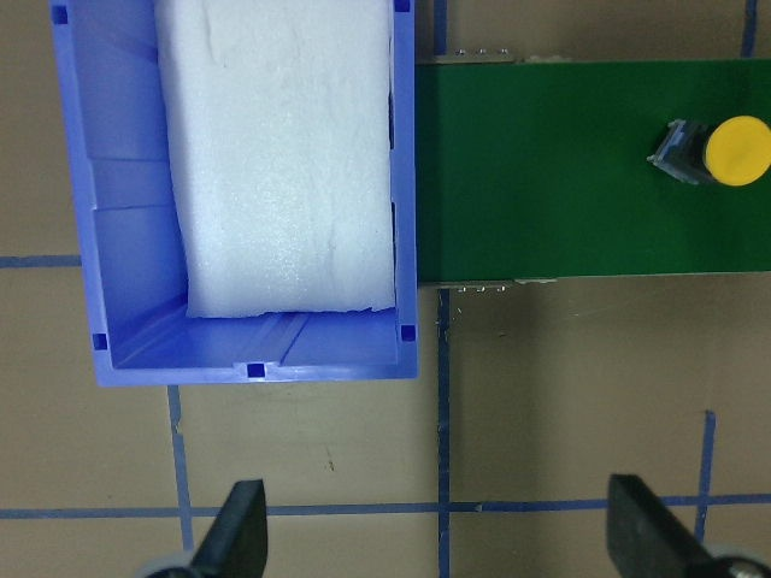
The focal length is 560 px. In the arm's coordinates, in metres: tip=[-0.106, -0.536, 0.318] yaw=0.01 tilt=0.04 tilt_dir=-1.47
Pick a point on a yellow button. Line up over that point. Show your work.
Yellow button: at (737, 155)
Where the gripper would land: (410, 340)
Offset right in the image ≈ 0.190 m
Offset up in the image ≈ 0.106 m
Image right, in the arm's axes = (cos(yaw), sin(yaw)) = (cos(0.01), sin(0.01)) = (1.000, 0.010)
Image up, in the arm's axes = (-sin(yaw), cos(yaw)) = (-0.010, 1.000)
Move = offset right × image right + offset up × image up = 0.190 × (1.000, 0.010) + 0.106 × (-0.010, 1.000) = (0.189, 0.108) m
Goal = tip + move = (-0.106, -0.536) + (0.189, 0.108) = (0.083, -0.428) m
Distance to move = √(0.189² + 0.108²) = 0.218 m
Already lined up (within 0.02 m)? 0.218 ≥ 0.02, so no
